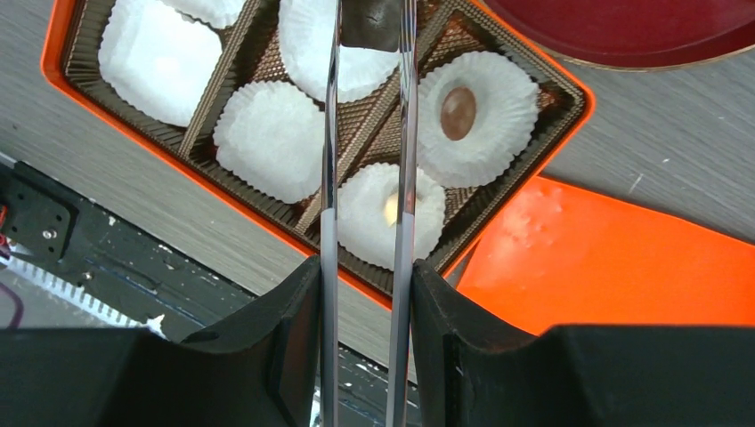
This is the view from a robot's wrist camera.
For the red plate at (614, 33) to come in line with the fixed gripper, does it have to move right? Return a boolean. false
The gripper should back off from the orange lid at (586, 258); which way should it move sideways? left
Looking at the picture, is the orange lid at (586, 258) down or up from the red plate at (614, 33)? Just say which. down
